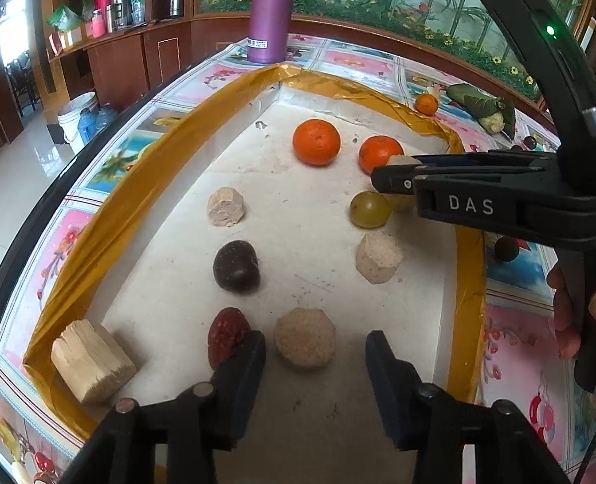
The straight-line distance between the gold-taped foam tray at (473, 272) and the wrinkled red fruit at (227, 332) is 0.13 m.
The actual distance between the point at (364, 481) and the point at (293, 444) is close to 0.04 m.
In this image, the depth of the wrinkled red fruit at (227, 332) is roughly 0.11 m.
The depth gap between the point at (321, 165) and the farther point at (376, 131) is 0.04 m.
